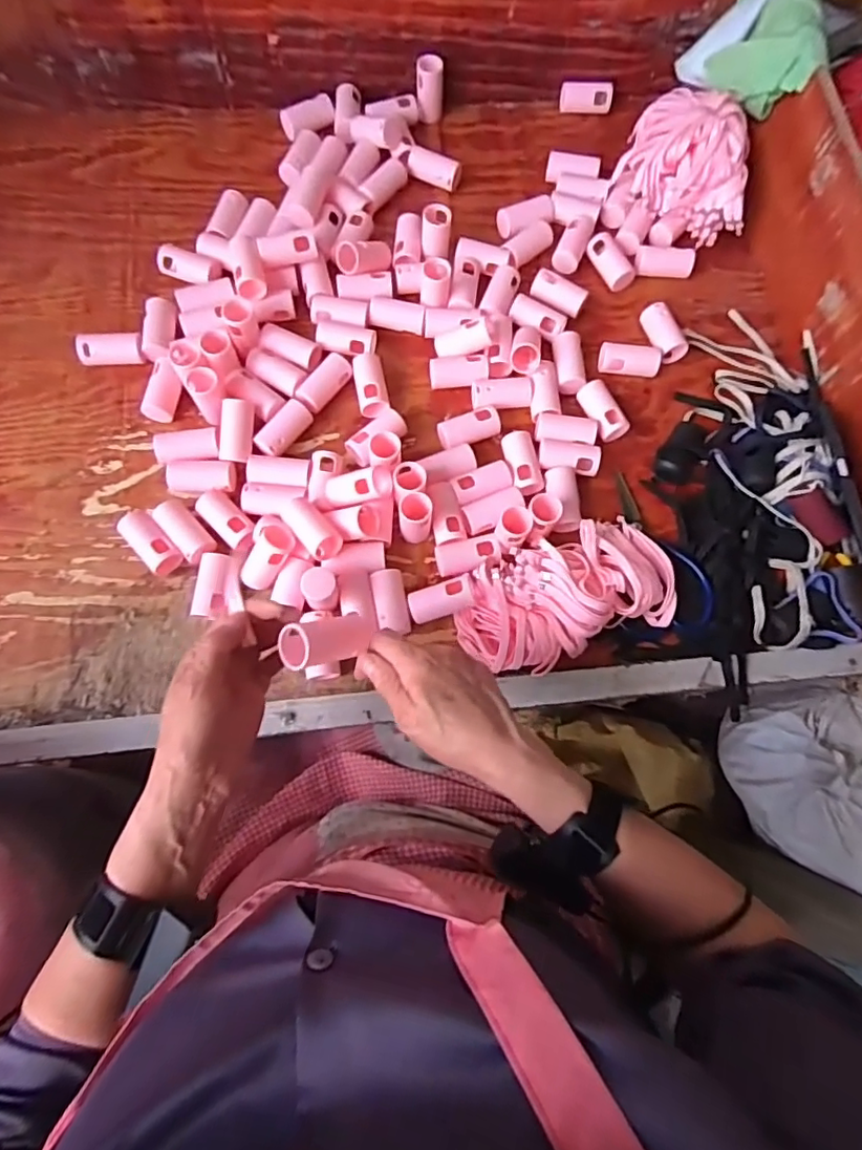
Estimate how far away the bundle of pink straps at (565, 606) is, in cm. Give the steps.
Endpoints: (457, 640), (670, 560)
Real size ~ 21.6 cm
Size in the image = sqrt((670 - 457)**2 + (640 - 560)**2) = 228 px
Focal length ~ 590 px
Depth = focal length * real size / size in the image = 590 * 21.6 / 228 = 55.9 cm
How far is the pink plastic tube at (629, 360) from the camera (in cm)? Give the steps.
Endpoints: (597, 358), (661, 363)
Real size ~ 7.1 cm
Size in the image = sqrt((661 - 597)**2 + (363 - 358)**2) = 64 px
Depth = focal length * real size / size in the image = 590 * 7.1 / 64 = 65.5 cm
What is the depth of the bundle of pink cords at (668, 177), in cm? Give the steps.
Endpoints: (697, 89), (698, 248)
Real size ~ 18.5 cm
Size in the image = sqrt((698 - 697)**2 + (248 - 89)**2) = 159 px
Depth = focal length * real size / size in the image = 590 * 18.5 / 159 = 68.6 cm
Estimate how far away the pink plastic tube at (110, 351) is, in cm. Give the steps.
Endpoints: (75, 351), (141, 349)
Real size ~ 7.0 cm
Size in the image = sqrt((141 - 75)**2 + (351 - 349)**2) = 66 px
Depth = focal length * real size / size in the image = 590 * 7.0 / 66 = 62.6 cm
